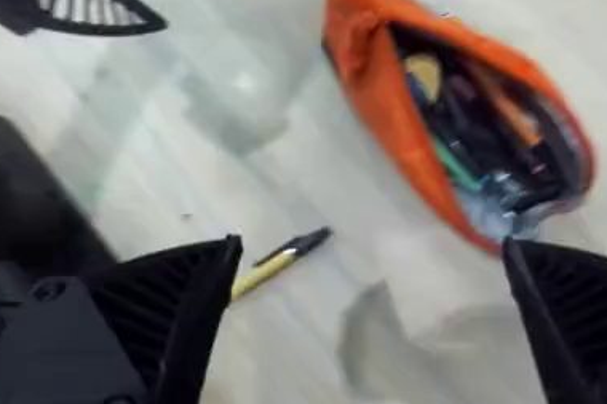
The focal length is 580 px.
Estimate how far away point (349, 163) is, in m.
0.46
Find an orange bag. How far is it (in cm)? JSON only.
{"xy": [382, 27], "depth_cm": 36.9}
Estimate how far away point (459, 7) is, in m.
0.46
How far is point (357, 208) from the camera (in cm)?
45.4
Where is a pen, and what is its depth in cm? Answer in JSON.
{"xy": [269, 267], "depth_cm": 45.1}
